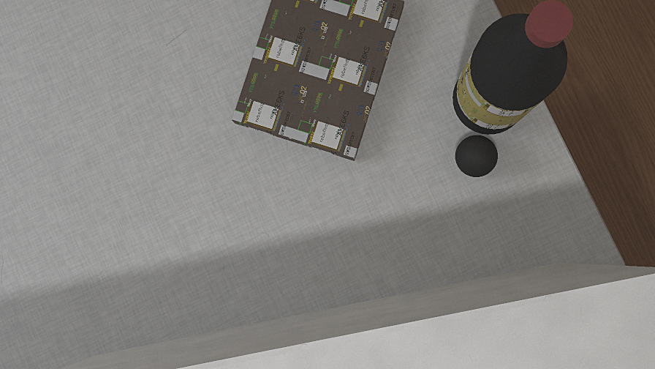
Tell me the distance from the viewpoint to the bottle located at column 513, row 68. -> 67.6 centimetres
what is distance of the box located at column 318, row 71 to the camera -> 88.5 centimetres
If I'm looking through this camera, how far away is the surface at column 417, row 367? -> 54.5 centimetres
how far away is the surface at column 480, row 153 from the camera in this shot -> 85.3 centimetres
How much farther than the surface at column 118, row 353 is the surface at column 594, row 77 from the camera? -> 87.4 centimetres
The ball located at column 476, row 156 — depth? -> 85.3 centimetres
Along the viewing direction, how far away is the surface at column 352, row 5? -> 88.9 centimetres
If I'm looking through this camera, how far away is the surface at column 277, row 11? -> 89.2 centimetres
